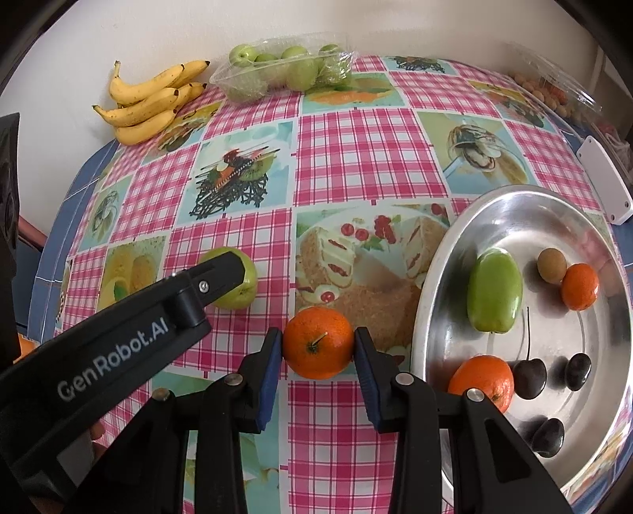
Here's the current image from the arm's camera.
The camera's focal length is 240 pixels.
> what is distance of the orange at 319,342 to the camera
Approx. 11.2 centimeters.
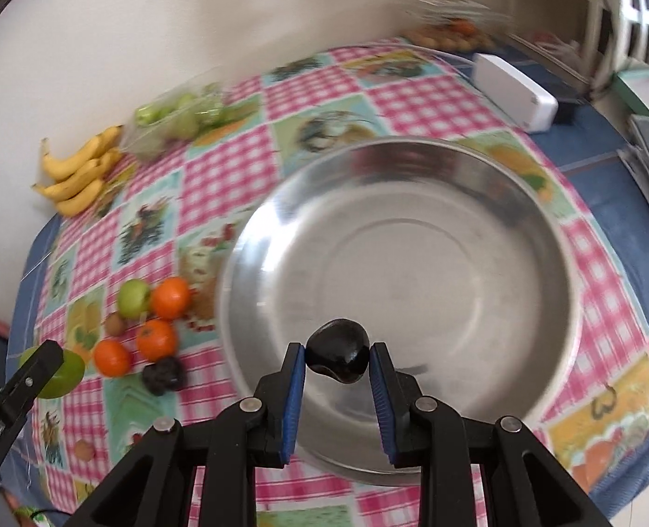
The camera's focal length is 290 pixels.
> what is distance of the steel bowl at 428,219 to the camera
Approx. 20.3 centimeters.
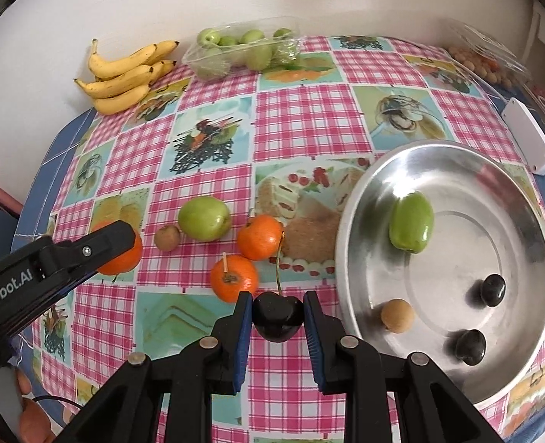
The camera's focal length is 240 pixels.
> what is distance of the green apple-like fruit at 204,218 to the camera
Approx. 18.5 centimeters.
